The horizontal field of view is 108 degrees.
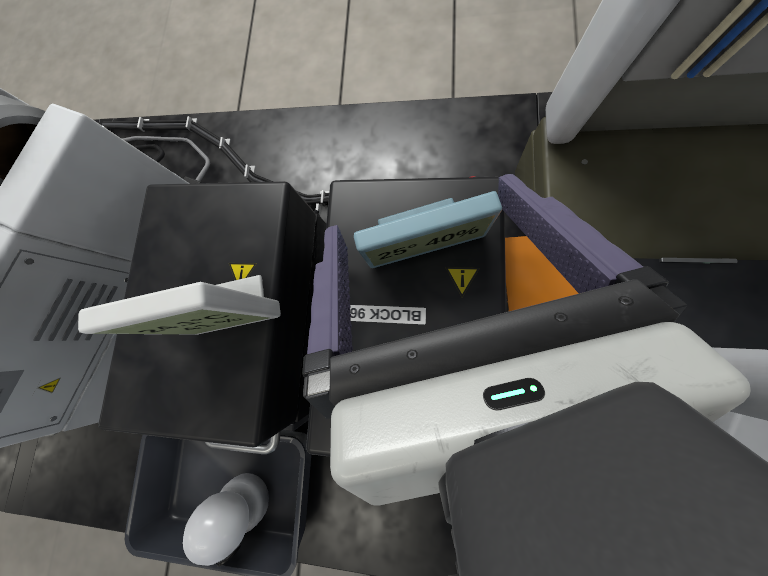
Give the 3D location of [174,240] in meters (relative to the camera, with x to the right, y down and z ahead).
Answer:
(-0.212, -0.048, 0.284)

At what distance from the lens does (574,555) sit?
19 millimetres

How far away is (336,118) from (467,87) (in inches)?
50.32

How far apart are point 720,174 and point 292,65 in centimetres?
195.7

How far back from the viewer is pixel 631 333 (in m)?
0.097

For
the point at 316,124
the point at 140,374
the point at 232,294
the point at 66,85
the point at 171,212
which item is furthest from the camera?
the point at 66,85

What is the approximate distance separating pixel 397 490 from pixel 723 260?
0.412 meters

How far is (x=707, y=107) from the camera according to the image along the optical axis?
0.986ft

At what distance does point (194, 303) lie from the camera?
16.4 centimetres

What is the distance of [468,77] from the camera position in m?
1.456

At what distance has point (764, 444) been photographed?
251 millimetres

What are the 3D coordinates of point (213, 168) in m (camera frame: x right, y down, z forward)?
(-0.328, -0.230, 0.540)

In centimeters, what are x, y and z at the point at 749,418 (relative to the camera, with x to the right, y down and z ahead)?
(32.0, 11.4, 24.6)

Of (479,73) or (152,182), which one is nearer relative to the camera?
(152,182)

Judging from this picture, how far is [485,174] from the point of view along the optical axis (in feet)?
1.534

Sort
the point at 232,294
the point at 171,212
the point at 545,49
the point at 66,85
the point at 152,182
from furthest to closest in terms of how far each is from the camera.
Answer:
the point at 66,85 > the point at 545,49 > the point at 152,182 > the point at 171,212 > the point at 232,294

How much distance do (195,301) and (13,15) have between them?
3702 mm

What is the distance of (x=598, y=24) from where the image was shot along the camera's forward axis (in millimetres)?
243

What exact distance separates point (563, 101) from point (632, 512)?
0.396m

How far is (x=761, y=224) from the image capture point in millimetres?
303

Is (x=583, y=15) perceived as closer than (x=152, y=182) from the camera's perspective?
No

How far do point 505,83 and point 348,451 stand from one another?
1.830m

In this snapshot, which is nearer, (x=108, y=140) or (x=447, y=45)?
(x=108, y=140)
